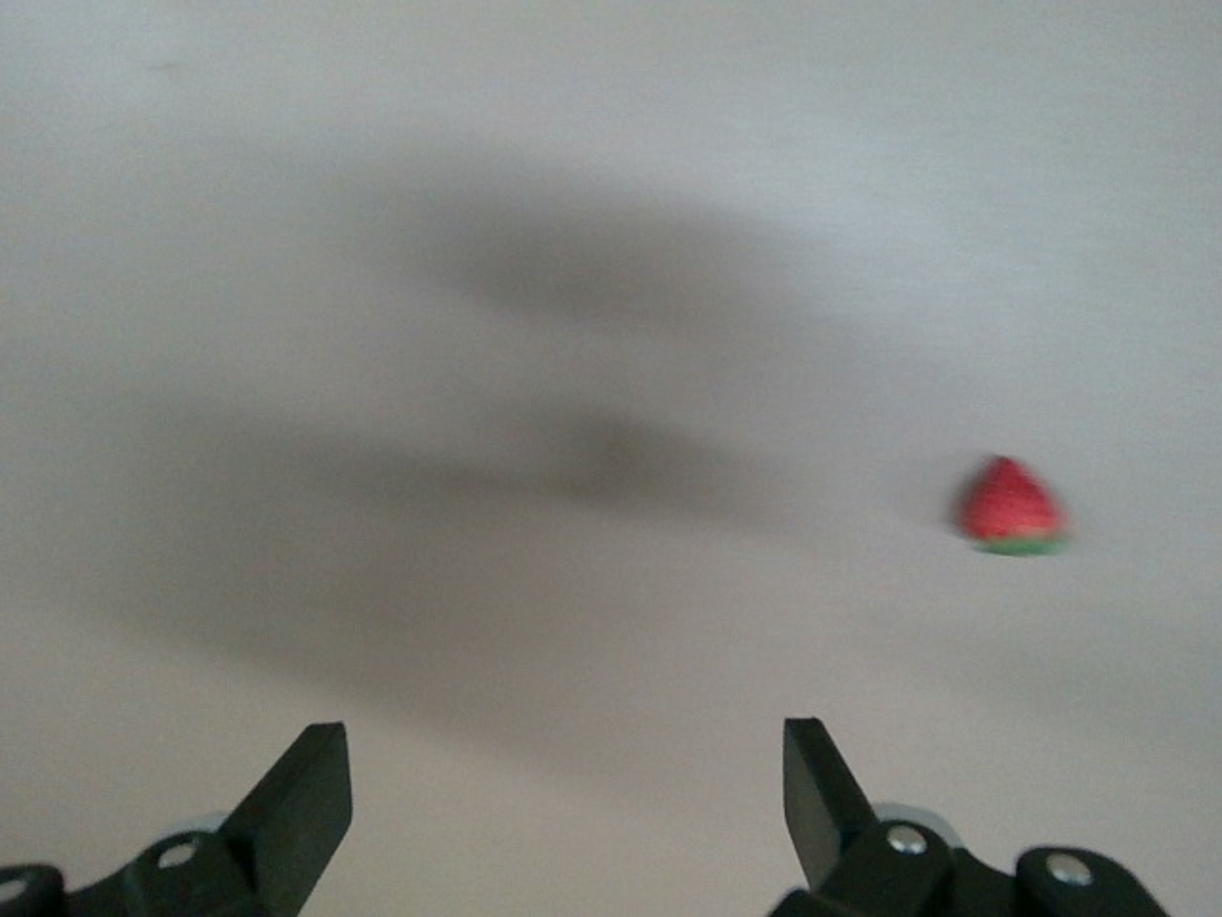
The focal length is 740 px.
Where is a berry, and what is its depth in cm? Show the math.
Location: (1009, 507)
Edges: (971, 478), (1046, 552)
Span in pixels = sqrt((1046 - 971)^2 + (552 - 478)^2) = 105 px
True span ≈ 4.1 cm
Distance = focal length * true span / span in pixels = 740 * 4.1 / 105 = 28.9 cm
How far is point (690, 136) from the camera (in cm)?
25.5
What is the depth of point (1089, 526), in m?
0.279
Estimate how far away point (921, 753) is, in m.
0.316
